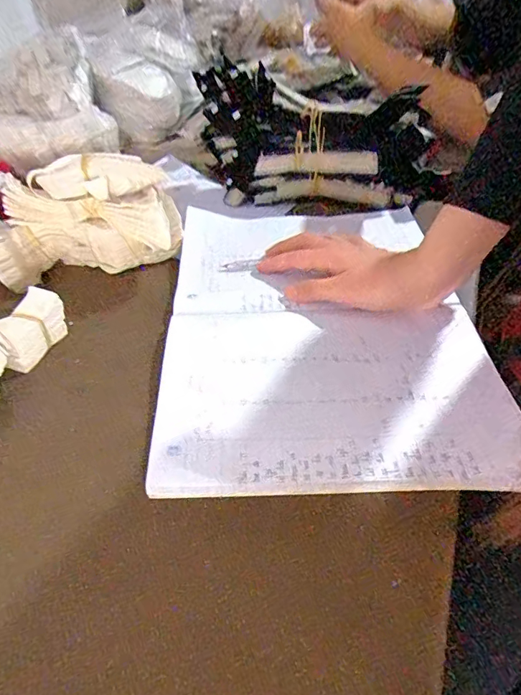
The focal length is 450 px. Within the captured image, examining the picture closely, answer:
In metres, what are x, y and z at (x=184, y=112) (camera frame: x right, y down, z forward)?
(-0.116, -0.354, 0.700)

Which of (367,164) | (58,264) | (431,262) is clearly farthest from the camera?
(367,164)

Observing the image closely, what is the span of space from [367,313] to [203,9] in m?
0.822

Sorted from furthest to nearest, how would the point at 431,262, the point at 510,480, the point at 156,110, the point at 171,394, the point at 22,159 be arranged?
the point at 156,110, the point at 22,159, the point at 431,262, the point at 171,394, the point at 510,480

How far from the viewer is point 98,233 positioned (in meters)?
0.443

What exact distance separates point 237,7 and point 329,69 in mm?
220

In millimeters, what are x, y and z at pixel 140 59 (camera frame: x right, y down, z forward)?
(-173, -412, 664)

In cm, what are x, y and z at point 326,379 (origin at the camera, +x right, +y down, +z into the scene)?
(5.0, 2.5, 34.8)

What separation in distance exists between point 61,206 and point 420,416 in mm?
368

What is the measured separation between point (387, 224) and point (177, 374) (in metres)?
0.304

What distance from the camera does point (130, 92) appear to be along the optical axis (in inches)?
25.42

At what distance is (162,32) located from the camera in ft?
2.279

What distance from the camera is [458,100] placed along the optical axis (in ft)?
2.321

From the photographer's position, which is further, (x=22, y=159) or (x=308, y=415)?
(x=22, y=159)

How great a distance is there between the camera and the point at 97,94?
63.6 centimetres

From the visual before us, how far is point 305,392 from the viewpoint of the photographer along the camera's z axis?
1.104ft

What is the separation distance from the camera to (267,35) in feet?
3.511

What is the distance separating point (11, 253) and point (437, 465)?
0.412m

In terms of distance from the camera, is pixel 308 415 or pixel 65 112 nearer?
pixel 308 415

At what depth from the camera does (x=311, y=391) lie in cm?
33.8

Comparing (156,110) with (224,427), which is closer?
(224,427)

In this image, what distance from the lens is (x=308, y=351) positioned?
36.3 centimetres

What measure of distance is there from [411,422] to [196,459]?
0.149m
